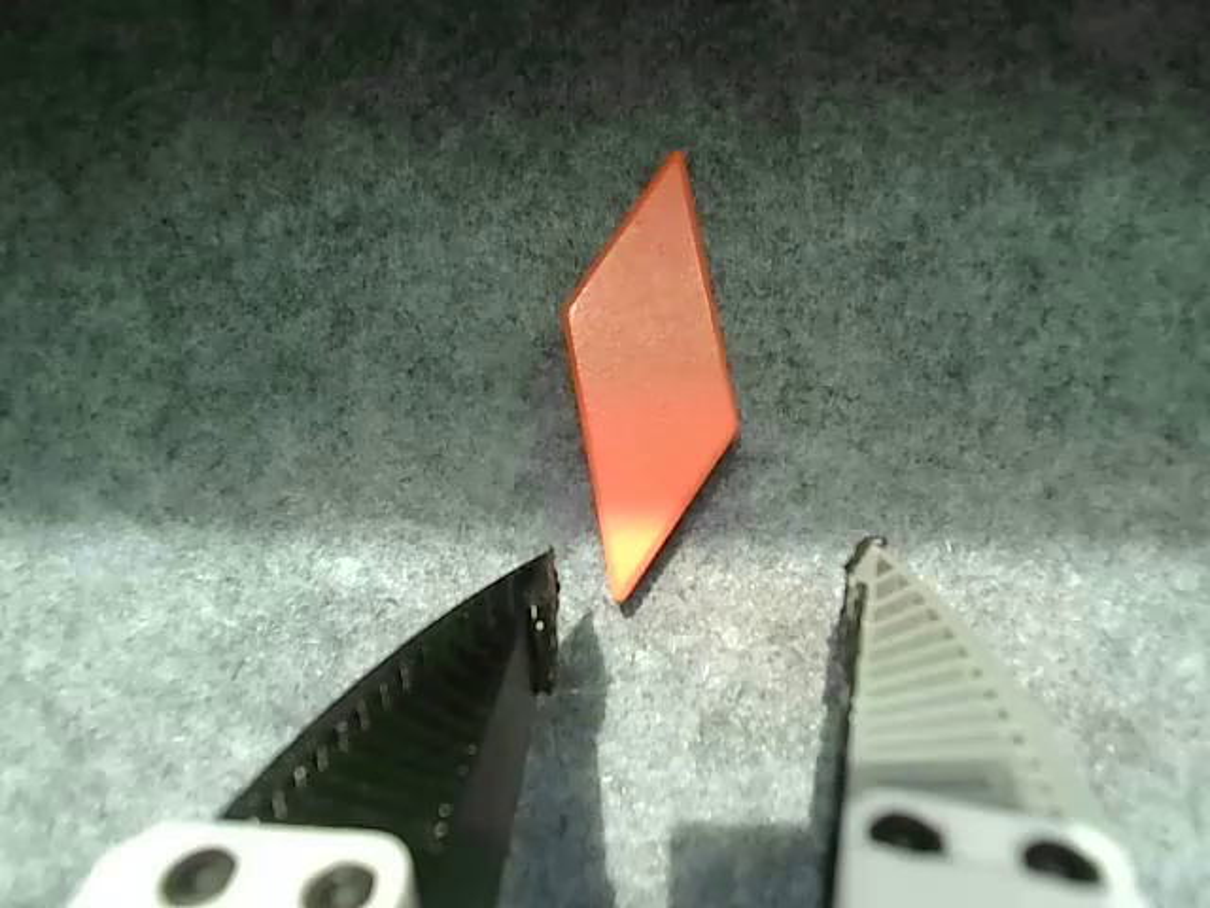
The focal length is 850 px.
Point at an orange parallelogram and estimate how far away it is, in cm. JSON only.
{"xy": [653, 379], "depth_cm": 13.9}
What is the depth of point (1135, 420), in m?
0.145
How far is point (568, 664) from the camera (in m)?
0.143
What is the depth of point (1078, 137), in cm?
15.1
